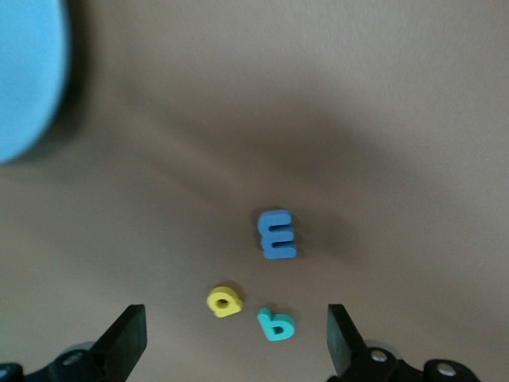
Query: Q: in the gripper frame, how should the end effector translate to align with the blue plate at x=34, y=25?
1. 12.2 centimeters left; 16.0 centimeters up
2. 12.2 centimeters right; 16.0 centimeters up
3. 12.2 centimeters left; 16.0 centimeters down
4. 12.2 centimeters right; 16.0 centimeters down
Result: 1. 12.2 centimeters left; 16.0 centimeters up
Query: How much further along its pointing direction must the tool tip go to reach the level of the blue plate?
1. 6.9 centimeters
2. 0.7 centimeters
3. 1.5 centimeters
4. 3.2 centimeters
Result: 4. 3.2 centimeters
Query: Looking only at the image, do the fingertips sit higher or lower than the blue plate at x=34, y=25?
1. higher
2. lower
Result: 2. lower
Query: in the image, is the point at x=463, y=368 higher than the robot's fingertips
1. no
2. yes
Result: 1. no
